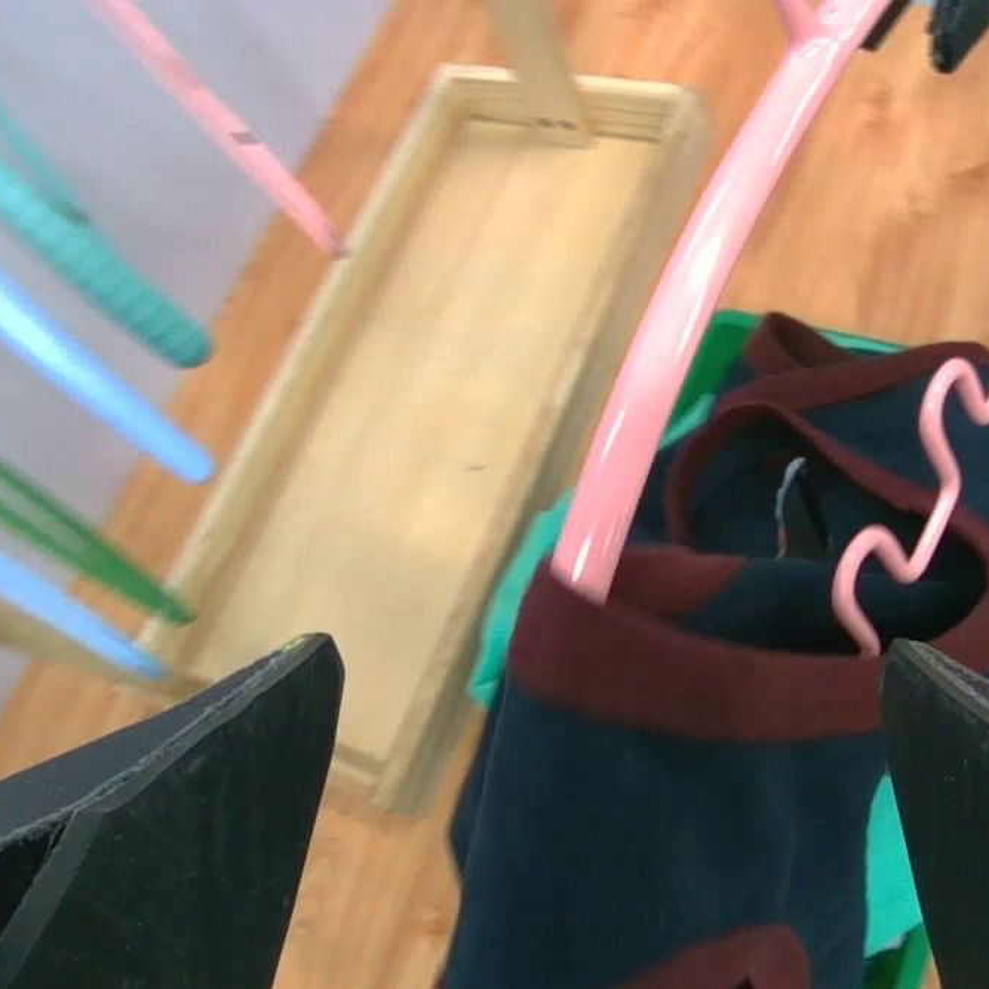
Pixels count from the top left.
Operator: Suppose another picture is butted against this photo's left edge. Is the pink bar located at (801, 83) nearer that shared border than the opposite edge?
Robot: No.
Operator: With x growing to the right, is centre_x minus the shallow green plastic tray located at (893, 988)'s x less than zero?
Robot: Yes.
